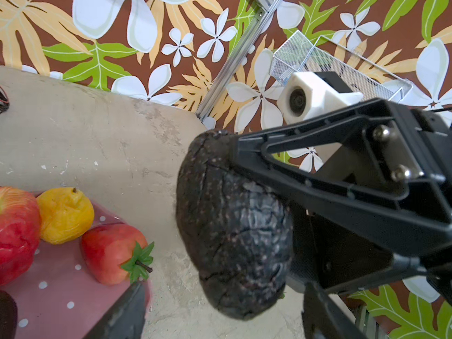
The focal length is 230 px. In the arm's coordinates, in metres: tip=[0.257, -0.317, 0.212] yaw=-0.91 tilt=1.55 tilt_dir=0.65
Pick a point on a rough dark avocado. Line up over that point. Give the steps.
Rough dark avocado: at (232, 225)
Where the gripper would land: (224, 295)
Error right in the picture ≈ -0.015 m (as if seen from straight overhead; perspective puts the point's pixel right of the landing spot)
Error up in the picture ≈ 0.005 m
Picture right, in the arm's axes = (cos(yaw), sin(yaw)) = (cos(-0.91), sin(-0.91)) = (0.614, -0.790)
Picture up, in the arm's axes = (-sin(yaw), cos(yaw)) = (0.790, 0.614)
Move = error right × picture right + error up × picture up = -0.015 × (0.614, -0.790) + 0.005 × (0.790, 0.614) = (-0.005, 0.015) m
Goal = tip + move = (0.257, -0.317) + (-0.005, 0.015) = (0.252, -0.302) m
Distance to move = √((-0.005)² + 0.015²) = 0.016 m
Lined up already (within 0.02 m)? 0.016 < 0.02, so yes
